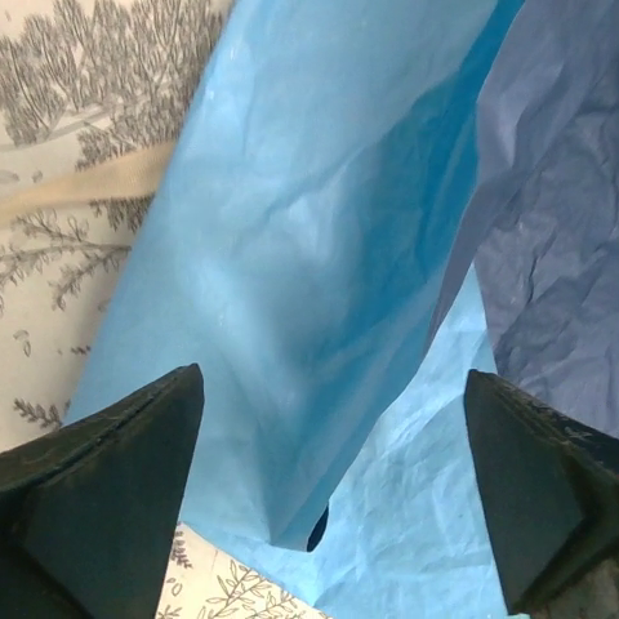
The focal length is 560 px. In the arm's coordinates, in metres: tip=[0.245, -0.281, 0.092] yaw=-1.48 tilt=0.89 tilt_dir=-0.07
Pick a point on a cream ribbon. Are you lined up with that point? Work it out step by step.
Cream ribbon: at (127, 177)
Where the gripper would land if it went straight down: (298, 362)
Gap right in the picture ≈ -0.066 m
Gap up in the picture ≈ 0.071 m
Picture right, in the arm's axes = (cos(yaw), sin(yaw)) = (cos(-1.48), sin(-1.48)) = (0.091, -0.996)
Picture up, in the arm's axes = (-sin(yaw), cos(yaw)) = (0.996, 0.091)
Move = gap right × picture right + gap up × picture up = -0.066 × (0.091, -0.996) + 0.071 × (0.996, 0.091) = (0.065, 0.072) m
Goal = tip + move = (0.245, -0.281) + (0.065, 0.072) = (0.310, -0.209) m
Distance to move = √(0.065² + 0.072²) = 0.097 m
Lined up (within 0.02 m)? 0.097 ≥ 0.02, so no
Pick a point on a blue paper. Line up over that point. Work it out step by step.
Blue paper: at (279, 289)
Where the gripper would land if it went straight down: (298, 362)
Gap right in the picture ≈ -0.007 m
Gap up in the picture ≈ 0.029 m
Picture right, in the arm's axes = (cos(yaw), sin(yaw)) = (cos(-1.48), sin(-1.48)) = (0.091, -0.996)
Picture up, in the arm's axes = (-sin(yaw), cos(yaw)) = (0.996, 0.091)
Move = gap right × picture right + gap up × picture up = -0.007 × (0.091, -0.996) + 0.029 × (0.996, 0.091) = (0.028, 0.010) m
Goal = tip + move = (0.245, -0.281) + (0.028, 0.010) = (0.273, -0.271) m
Distance to move = √(0.028² + 0.010²) = 0.030 m
Lined up before moving (within 0.02 m)? 0.030 ≥ 0.02, so no
